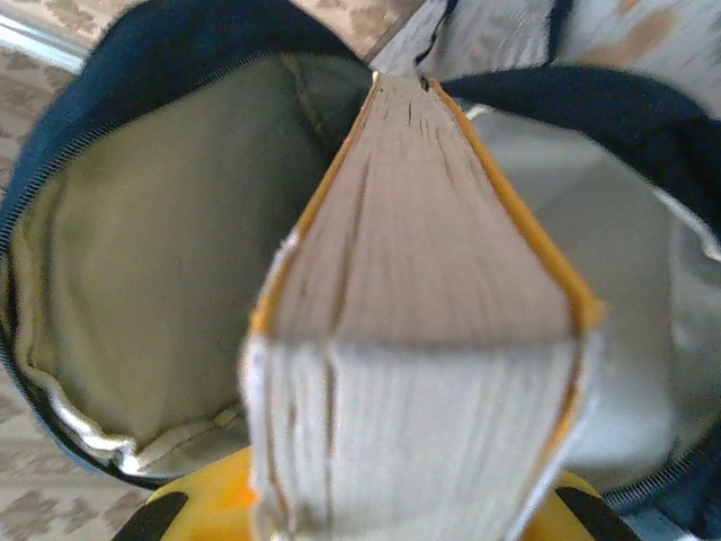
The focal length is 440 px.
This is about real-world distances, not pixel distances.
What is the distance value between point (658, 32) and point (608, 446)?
0.857 ft

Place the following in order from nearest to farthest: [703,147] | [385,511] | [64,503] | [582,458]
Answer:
[385,511] < [703,147] < [582,458] < [64,503]

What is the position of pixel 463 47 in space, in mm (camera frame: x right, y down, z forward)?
(108, -242, 475)

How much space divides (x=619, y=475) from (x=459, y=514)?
0.734 feet

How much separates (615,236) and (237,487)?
0.252 meters

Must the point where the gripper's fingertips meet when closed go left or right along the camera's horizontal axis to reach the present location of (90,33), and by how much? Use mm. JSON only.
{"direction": "left", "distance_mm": 472}

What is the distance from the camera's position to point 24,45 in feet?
2.414

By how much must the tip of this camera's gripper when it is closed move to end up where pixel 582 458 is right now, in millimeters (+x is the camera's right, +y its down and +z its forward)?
(117, 66, 142)

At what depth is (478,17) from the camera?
46.6cm

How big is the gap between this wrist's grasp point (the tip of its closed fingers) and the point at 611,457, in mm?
196

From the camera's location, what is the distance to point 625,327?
0.236m

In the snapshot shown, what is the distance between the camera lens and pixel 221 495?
62 millimetres

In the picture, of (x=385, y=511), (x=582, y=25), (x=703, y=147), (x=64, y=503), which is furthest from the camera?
(x=64, y=503)

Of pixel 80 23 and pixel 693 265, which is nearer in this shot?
pixel 693 265

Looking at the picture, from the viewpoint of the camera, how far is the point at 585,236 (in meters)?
0.260

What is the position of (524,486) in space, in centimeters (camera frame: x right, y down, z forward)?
(1.9, 2.6, 5.2)

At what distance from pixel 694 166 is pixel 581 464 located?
0.162 m

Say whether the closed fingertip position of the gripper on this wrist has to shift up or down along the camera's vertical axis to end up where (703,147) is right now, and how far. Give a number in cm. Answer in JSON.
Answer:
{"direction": "up", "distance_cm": 9.4}

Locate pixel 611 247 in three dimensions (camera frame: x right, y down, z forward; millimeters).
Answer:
(141, -13, 250)

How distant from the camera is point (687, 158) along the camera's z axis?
0.688 feet

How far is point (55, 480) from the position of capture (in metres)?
0.653

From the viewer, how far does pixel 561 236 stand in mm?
269

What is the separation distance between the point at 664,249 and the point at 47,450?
81.4 centimetres

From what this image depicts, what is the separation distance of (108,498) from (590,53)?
33.65 inches

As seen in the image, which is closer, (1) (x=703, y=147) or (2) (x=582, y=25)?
(1) (x=703, y=147)

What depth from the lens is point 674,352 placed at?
225 mm

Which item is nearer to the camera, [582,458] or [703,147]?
[703,147]
